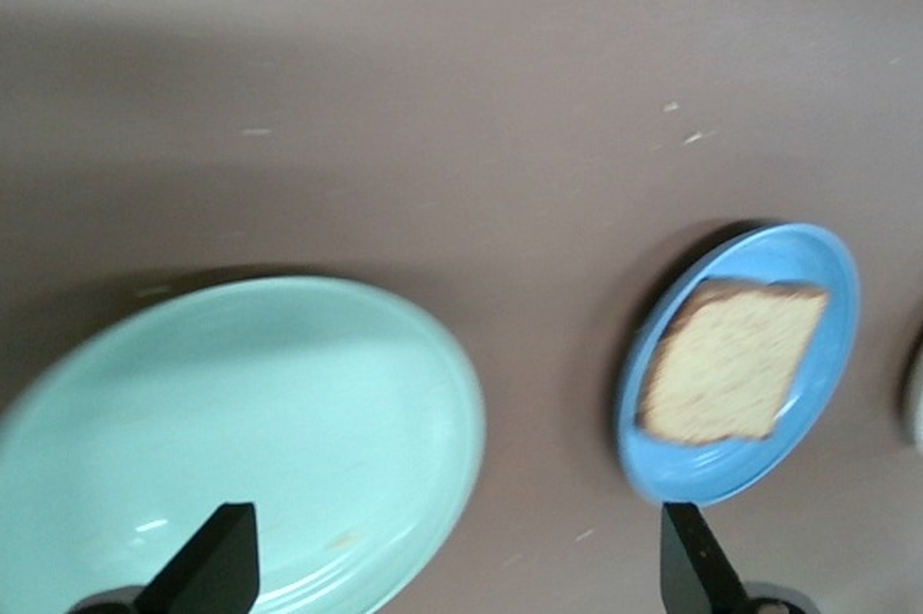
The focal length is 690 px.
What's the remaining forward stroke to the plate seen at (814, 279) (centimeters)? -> Approximately 27.0 cm.
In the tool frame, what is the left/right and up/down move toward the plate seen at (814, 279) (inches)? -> It's 8.1 in to the right and 1.0 in up.
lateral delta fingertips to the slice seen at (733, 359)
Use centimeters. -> Probably 14.5 cm to the right.
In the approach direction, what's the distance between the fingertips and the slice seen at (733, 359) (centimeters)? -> Looks like 23.9 cm.
